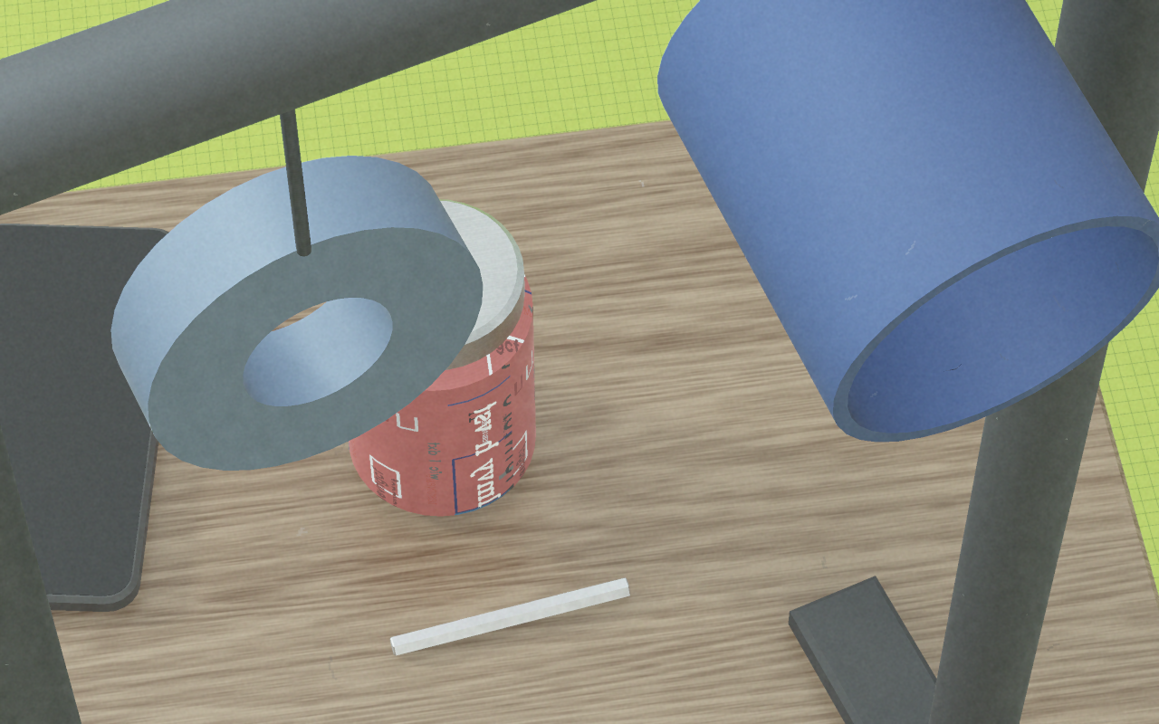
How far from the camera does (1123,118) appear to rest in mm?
692

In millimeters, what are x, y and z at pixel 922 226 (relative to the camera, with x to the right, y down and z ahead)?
(60, -24, 585)

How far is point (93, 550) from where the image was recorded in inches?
40.97

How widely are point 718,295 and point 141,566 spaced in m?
0.212

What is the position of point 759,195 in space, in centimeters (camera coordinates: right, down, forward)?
(3.3, -3.1, 60.9)

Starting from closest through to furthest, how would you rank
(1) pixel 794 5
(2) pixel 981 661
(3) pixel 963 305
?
(1) pixel 794 5 < (3) pixel 963 305 < (2) pixel 981 661

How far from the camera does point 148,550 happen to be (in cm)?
105.0

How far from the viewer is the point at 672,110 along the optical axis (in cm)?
63.5

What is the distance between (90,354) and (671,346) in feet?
0.622

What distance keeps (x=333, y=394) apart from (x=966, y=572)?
0.253 meters

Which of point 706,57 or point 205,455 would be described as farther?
point 205,455

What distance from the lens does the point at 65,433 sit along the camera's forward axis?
1.065 m

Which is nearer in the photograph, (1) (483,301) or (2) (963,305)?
(2) (963,305)

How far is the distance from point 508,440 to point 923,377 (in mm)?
399

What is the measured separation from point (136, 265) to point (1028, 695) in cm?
32.5

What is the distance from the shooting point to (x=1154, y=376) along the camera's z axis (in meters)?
1.958

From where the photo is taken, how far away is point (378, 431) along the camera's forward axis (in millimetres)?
1019

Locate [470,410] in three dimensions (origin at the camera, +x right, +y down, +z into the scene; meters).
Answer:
(-0.033, 0.015, 1.003)

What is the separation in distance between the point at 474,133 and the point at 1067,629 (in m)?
1.071

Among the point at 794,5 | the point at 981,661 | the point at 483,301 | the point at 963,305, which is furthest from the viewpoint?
the point at 483,301

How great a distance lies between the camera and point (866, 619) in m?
1.022

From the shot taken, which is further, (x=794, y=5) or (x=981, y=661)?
(x=981, y=661)

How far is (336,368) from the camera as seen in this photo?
66.8cm
